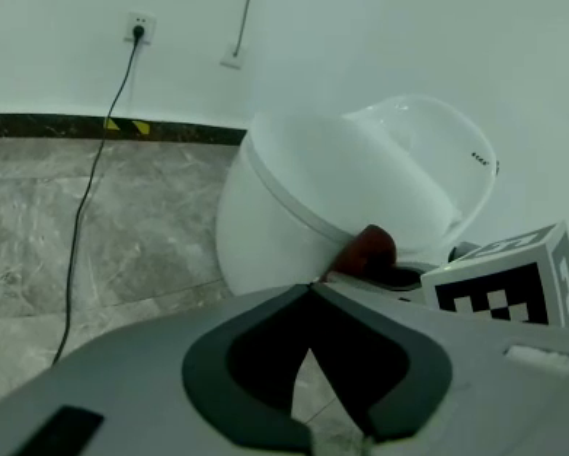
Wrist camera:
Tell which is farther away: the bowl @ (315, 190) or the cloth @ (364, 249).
The bowl

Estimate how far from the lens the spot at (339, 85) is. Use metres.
0.945 m

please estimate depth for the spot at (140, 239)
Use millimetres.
555 mm

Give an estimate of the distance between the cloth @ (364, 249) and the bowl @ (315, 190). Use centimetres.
8.9 cm

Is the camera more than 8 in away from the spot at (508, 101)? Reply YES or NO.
YES

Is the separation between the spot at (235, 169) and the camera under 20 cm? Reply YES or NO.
NO

